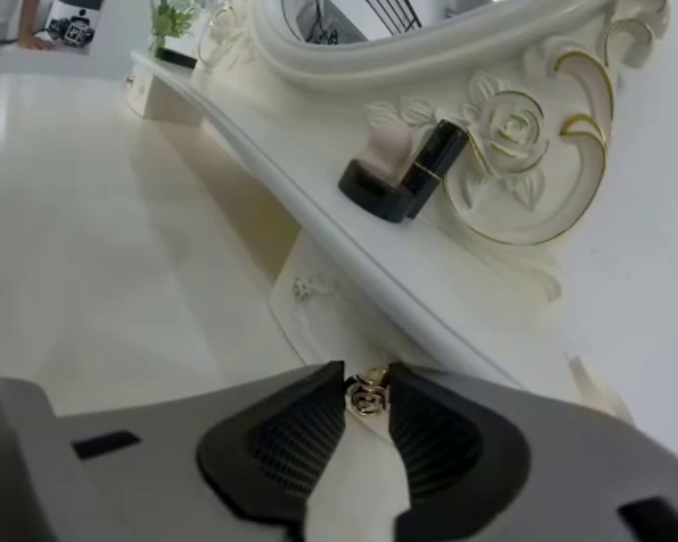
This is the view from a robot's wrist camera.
**How far is pixel (304, 209) from me, looking through this camera?**
Approx. 107 mm.

**Can the camera see the dark tube right now? Return a boolean.**
True

**Give me the depth of pixel (261, 140).**
Approx. 143 mm.

**Give the pixel coordinates of any drawer.**
(330, 329)

